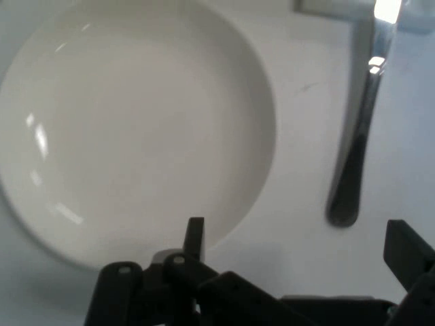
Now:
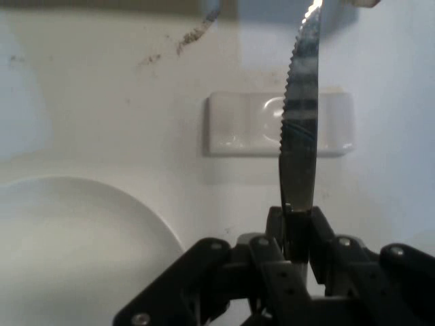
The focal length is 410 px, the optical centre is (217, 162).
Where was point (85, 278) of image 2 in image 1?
[164, 104]
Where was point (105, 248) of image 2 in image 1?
[186, 79]
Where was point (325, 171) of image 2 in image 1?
[405, 47]
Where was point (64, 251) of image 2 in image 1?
[148, 76]
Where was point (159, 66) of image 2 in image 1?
out of view
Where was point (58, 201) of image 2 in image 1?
[151, 24]
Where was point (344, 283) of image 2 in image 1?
on the gripper
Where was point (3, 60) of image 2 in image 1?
out of view
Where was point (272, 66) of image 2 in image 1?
out of view
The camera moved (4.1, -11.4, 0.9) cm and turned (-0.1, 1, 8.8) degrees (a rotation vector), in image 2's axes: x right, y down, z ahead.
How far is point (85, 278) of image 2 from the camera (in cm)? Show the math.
In image 1: (164, 104)
Lens distortion: small
Without the rotation = (164, 104) rotated by (0.1, -1, -8.8) degrees = (148, 112)
Disparity in y = 112 − 278 = -166 px
Pixels from centre = 112 − 162 = -50 px
Depth = (focal length × move down − pixels from centre × move ahead) / disparity = (410 × (-11.4) − (-50) × 0.9) / (-166) = (-4674 − (-45)) / (-166) = -4629 / (-166) = 27.9 cm
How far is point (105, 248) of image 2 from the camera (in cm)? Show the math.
In image 1: (186, 79)
Lens distortion: small
Without the rotation = (186, 79) rotated by (0.1, -1, -8.8) degrees = (166, 84)
Disparity in y = 84 − 248 = -164 px
Pixels from centre = 84 − 162 = -78 px
Depth = (focal length × move down − pixels from centre × move ahead) / disparity = (410 × (-11.4) − (-78) × 0.9) / (-164) = (-4674 − (-70.2)) / (-164) = -4603.8 / (-164) = 28.1 cm
